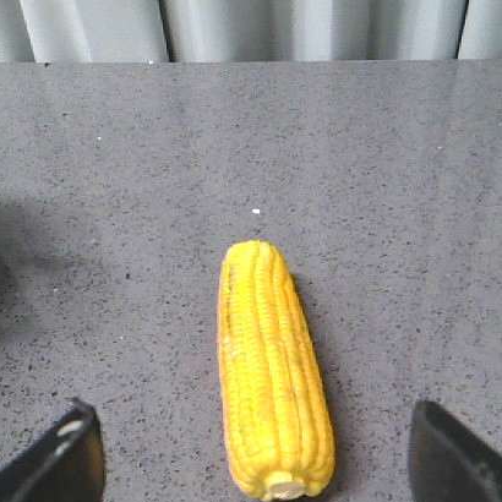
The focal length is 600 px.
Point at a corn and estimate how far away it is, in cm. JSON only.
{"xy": [276, 413], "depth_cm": 26.6}
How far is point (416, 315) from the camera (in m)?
0.36
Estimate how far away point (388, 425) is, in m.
0.31
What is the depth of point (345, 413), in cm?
31.9
